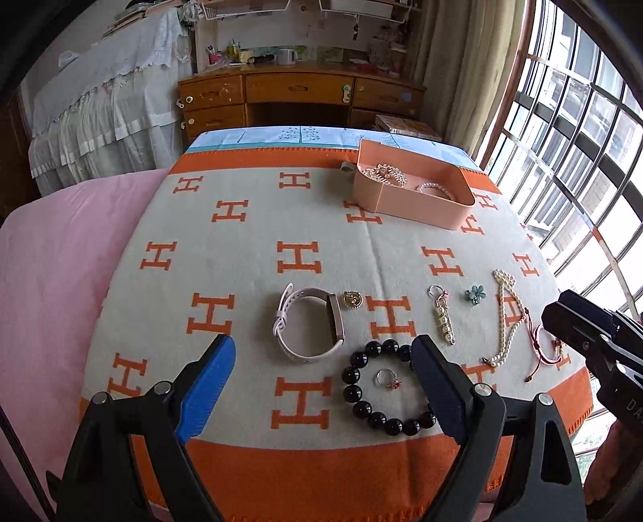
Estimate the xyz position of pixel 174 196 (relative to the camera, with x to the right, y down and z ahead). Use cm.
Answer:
(-22.3, -11.6, 32.0)

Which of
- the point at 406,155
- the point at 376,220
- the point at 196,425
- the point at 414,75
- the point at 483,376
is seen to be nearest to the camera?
the point at 196,425

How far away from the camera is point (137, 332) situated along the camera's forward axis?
0.196 meters

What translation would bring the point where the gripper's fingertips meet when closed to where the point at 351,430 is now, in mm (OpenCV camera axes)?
(25, 91, 36)

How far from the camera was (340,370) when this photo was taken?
0.643 ft

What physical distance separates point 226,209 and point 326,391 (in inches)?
9.96

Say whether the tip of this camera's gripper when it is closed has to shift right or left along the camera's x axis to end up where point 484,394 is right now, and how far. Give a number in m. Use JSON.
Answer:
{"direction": "right", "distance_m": 0.057}

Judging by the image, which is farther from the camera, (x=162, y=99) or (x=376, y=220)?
(x=162, y=99)

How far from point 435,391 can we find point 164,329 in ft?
0.756

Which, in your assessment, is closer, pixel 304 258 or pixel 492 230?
pixel 304 258

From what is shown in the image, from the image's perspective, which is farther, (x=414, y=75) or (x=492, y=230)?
(x=414, y=75)

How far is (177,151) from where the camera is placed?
3.608 feet

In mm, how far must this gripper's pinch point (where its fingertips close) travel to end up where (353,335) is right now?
93

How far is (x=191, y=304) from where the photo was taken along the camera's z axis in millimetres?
221

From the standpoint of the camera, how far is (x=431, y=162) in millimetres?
355

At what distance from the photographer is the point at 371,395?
0.604ft

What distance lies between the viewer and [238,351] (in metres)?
0.199

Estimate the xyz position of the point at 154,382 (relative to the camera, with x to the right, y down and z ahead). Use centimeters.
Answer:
(-15.0, 10.1, 17.1)

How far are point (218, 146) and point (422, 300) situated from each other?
1.486 ft

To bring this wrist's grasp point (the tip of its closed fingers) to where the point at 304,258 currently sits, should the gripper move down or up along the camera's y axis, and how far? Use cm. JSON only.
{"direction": "up", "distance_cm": 4.9}

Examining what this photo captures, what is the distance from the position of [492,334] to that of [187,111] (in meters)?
1.390

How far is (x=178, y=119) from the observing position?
96.7 cm

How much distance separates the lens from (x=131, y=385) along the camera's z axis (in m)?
0.164

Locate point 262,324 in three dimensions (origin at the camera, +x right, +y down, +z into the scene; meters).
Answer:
(-0.052, 0.048, 0.216)

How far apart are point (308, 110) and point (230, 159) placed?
96.3cm

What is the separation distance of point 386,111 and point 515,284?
1.044 meters

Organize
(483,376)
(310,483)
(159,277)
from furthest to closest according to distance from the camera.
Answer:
(159,277)
(483,376)
(310,483)
